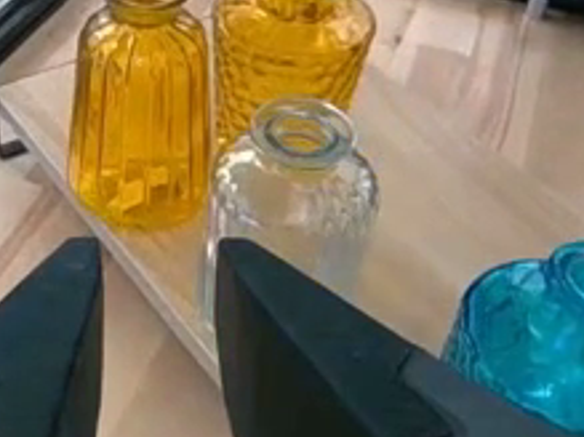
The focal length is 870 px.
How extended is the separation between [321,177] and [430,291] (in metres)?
0.11

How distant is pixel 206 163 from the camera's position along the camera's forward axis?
15.68 inches

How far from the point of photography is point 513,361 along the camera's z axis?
10.16 inches

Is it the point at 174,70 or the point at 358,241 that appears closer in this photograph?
the point at 358,241

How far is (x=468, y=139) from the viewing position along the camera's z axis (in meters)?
0.47

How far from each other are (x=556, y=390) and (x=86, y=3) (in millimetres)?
454

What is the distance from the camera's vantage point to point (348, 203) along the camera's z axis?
0.31 m

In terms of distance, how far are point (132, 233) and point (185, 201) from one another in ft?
0.09

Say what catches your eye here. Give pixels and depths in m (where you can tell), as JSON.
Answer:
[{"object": "round amber vase", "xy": [289, 43], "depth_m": 0.360}, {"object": "clear vase", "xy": [292, 185]}, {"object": "ribbed amber vase", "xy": [140, 97], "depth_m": 0.351}]

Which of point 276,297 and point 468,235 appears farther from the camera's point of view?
point 468,235

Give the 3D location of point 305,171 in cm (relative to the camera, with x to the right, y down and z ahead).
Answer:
(0.3, -1.6, 30.2)

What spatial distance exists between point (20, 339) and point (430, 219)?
359mm

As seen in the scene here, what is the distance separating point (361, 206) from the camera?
314 millimetres

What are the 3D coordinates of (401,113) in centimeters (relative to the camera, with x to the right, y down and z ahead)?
(5.5, -5.7, 47.8)

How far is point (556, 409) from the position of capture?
0.25 metres

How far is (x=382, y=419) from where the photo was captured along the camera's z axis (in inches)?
2.68

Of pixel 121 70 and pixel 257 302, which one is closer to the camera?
pixel 257 302

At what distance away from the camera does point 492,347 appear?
262 mm
